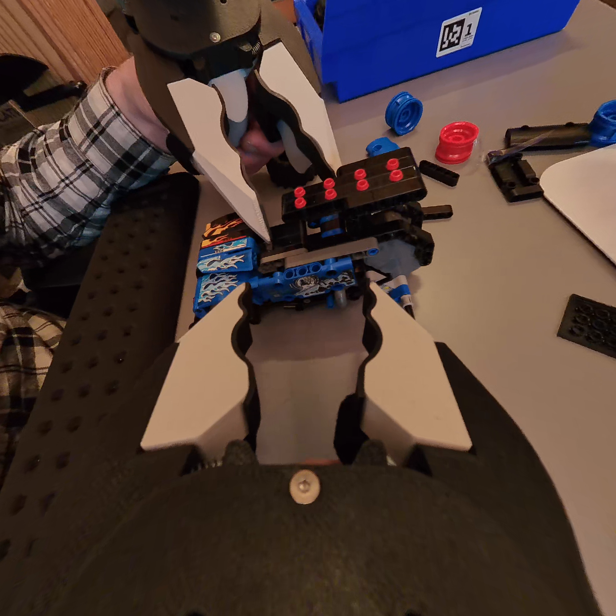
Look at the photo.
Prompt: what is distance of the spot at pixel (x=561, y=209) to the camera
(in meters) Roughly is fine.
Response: The spot at pixel (x=561, y=209) sits 0.19 m from the camera.

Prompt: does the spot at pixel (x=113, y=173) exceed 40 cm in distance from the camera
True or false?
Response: False

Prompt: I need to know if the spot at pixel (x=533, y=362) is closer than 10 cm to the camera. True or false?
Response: False

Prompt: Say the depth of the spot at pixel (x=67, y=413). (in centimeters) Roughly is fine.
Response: The camera is separated from the spot at pixel (x=67, y=413) by 18 cm.

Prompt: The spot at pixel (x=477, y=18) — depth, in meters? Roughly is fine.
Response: From the lens, the spot at pixel (x=477, y=18) is about 0.27 m away.

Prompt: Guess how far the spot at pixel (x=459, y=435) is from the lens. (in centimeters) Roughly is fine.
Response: The distance from the camera to the spot at pixel (x=459, y=435) is 6 cm.

